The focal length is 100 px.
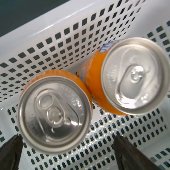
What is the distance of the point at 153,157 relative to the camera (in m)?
0.200

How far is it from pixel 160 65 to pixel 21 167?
0.753 feet

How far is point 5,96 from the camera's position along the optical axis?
14.1 centimetres

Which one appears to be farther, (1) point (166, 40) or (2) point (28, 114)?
(1) point (166, 40)

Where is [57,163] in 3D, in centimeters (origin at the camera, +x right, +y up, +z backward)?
(-5.2, -13.4, -18.1)

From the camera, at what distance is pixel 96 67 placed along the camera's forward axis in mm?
83

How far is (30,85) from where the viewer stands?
0.065 metres

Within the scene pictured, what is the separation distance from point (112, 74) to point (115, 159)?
187 mm

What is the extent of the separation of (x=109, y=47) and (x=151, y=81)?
1.45 inches

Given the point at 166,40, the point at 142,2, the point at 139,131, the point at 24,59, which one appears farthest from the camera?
the point at 139,131

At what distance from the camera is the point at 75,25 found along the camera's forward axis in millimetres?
106

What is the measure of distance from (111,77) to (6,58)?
0.093 meters

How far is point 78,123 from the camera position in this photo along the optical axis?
0.072m

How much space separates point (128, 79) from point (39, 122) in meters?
0.069

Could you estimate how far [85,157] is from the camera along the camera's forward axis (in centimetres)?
19.1

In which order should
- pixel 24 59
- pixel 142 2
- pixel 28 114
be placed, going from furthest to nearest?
pixel 142 2 > pixel 24 59 > pixel 28 114

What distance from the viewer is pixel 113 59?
77mm

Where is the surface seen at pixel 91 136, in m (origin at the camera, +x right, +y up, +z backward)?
(0.009, -0.089, -0.193)

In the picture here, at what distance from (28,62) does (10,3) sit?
144 millimetres

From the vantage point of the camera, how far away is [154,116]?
0.214 metres

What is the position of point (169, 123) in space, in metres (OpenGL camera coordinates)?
(0.150, -0.066, -0.215)

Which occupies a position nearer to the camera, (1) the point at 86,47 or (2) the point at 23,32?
(2) the point at 23,32

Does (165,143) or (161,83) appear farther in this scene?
(165,143)
